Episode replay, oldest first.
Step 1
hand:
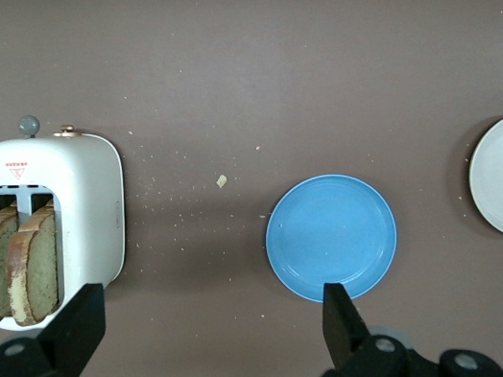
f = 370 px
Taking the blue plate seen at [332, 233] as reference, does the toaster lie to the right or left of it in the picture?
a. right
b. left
b
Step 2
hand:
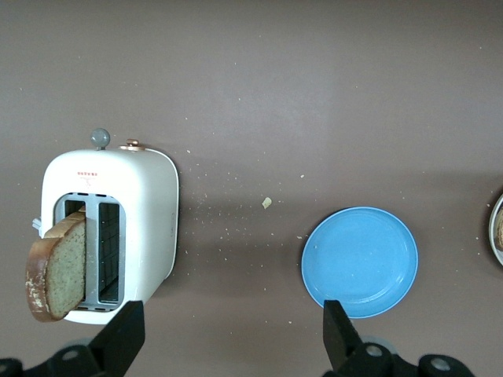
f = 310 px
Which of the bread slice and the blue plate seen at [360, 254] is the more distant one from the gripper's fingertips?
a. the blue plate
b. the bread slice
a
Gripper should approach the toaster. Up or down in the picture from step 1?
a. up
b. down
a
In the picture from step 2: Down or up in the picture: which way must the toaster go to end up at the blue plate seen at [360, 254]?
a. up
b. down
b
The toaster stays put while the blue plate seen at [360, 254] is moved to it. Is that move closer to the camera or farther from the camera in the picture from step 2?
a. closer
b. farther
a
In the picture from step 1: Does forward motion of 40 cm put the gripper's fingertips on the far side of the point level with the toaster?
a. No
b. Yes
b
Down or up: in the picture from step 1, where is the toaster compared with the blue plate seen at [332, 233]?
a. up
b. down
a
